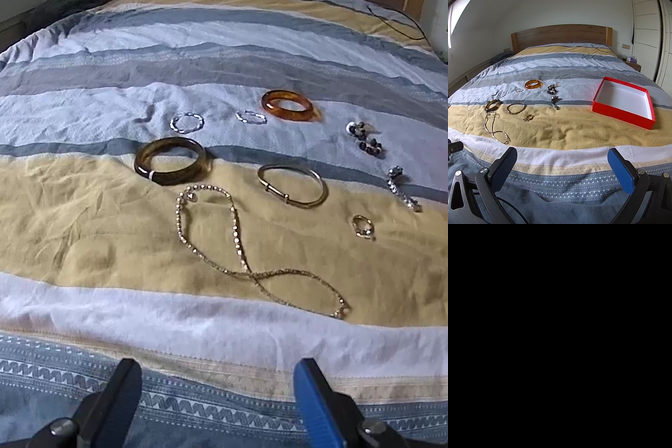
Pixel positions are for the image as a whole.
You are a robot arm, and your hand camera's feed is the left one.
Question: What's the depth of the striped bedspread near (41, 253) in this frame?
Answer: 0.25 m.

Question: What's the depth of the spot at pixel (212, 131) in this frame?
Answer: 0.37 m.

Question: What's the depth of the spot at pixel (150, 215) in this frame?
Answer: 0.27 m.

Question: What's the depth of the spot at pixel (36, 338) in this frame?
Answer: 0.19 m.

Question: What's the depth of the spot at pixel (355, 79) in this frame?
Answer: 0.56 m.

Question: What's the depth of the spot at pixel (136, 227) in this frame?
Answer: 0.26 m.

